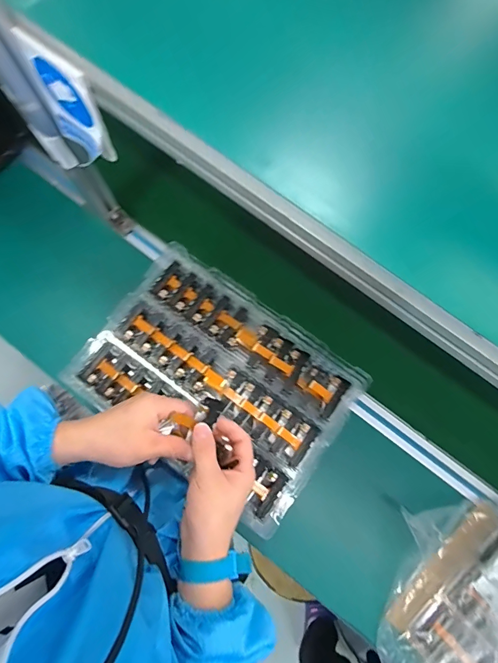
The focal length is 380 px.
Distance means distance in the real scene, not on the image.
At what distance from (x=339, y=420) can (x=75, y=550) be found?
0.39 meters

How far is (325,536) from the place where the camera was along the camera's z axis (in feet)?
2.29

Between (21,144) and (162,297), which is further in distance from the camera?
(21,144)

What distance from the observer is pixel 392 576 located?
65.4 cm

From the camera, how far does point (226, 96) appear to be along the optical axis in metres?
0.89

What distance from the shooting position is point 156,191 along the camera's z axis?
0.88 m

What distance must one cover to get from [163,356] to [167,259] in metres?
0.16

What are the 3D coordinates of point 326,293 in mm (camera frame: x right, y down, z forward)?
(190, -92, 938)

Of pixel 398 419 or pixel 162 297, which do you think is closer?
pixel 162 297

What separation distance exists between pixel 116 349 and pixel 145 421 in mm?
194

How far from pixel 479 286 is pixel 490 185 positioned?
20.1 centimetres

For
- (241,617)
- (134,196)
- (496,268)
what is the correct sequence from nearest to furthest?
(241,617) → (496,268) → (134,196)

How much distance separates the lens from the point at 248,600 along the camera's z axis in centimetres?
40.9

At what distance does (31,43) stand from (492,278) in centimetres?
84.4

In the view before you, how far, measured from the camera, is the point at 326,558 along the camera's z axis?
2.277 ft

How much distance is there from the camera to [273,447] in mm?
563

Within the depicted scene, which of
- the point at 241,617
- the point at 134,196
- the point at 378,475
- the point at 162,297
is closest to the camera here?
the point at 241,617

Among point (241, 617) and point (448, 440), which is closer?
point (241, 617)

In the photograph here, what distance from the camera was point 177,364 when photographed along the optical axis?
1.931 feet

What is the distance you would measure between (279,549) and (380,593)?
184 mm

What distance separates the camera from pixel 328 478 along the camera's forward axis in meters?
0.72

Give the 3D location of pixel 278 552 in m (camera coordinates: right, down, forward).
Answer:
(0.054, 0.409, 0.709)

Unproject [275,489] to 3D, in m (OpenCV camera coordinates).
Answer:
(0.039, 0.226, 0.548)
